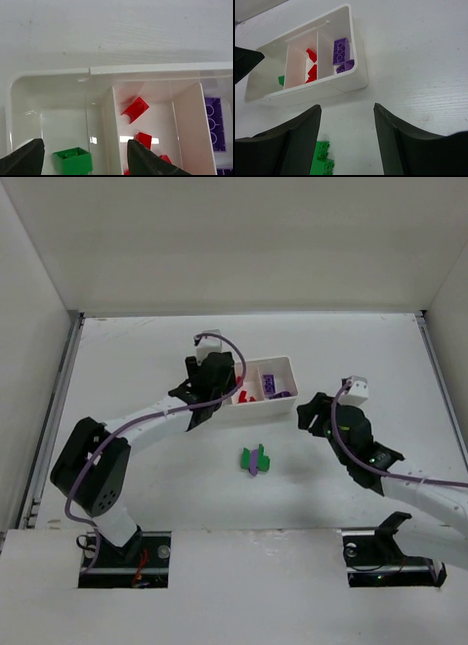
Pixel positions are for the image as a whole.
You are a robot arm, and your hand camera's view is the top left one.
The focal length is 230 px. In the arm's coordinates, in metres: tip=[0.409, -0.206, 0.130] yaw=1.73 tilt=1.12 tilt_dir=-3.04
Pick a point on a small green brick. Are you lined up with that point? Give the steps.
Small green brick: pixel (72, 163)
Spot straight below the gripper: (82, 154)
Error right in the picture ≈ -0.010 m
Error up in the picture ≈ -0.008 m
Picture right, in the arm's axes = (cos(yaw), sin(yaw)) = (cos(1.73), sin(1.73)) = (-0.159, 0.987)
Picture up, in the arm's axes = (-sin(yaw), cos(yaw)) = (-0.987, -0.159)
Move = error right × picture right + error up × picture up = -0.010 × (-0.159, 0.987) + (-0.008) × (-0.987, -0.159) = (0.009, -0.009) m
Target = tip + move = (0.409, -0.206) + (0.009, -0.009) = (0.418, -0.215) m
Length of the move = √(0.009² + (-0.009)²) = 0.013 m
Lined up (within 0.02 m)? 0.013 < 0.02, so yes
